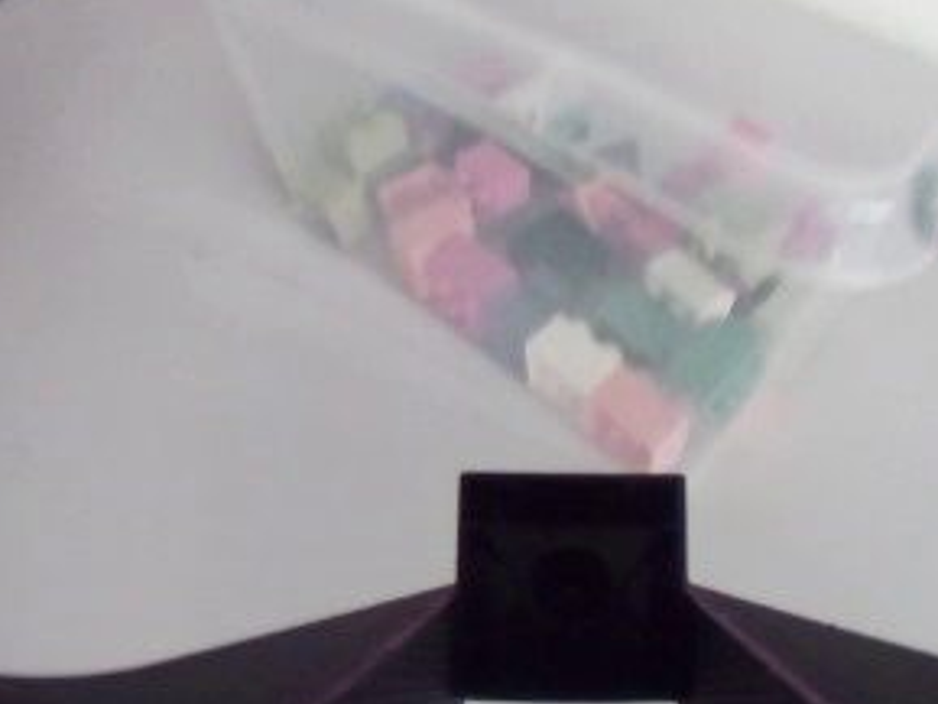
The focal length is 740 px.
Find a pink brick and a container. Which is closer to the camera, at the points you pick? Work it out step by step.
Pink brick: at (634, 416), depth ≈ 25.5 cm
Container: at (780, 98), depth ≈ 28.5 cm
Compare the depths: 25.5 < 28.5
Closer to the camera: pink brick
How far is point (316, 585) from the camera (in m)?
0.249
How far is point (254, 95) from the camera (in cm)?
26.4
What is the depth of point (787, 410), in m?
0.298
